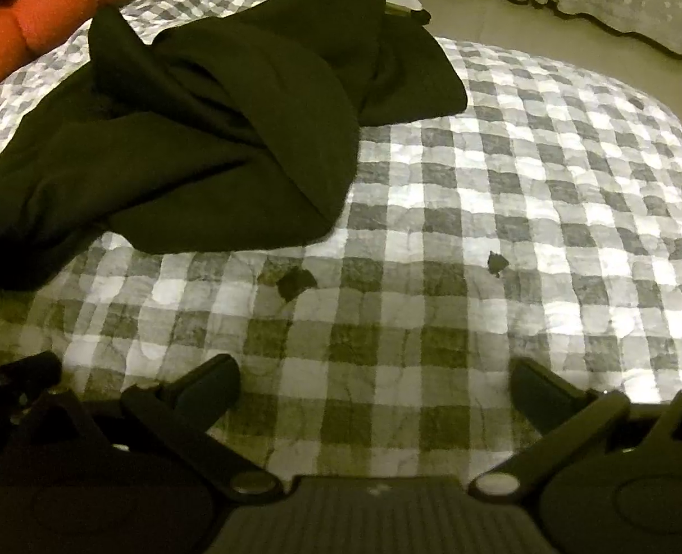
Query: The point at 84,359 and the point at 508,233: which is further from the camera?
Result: point at 508,233
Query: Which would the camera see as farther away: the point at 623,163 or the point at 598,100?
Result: point at 598,100
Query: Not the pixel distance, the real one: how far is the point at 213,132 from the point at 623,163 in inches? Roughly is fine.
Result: 9
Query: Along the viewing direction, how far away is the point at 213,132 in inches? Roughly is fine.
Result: 7
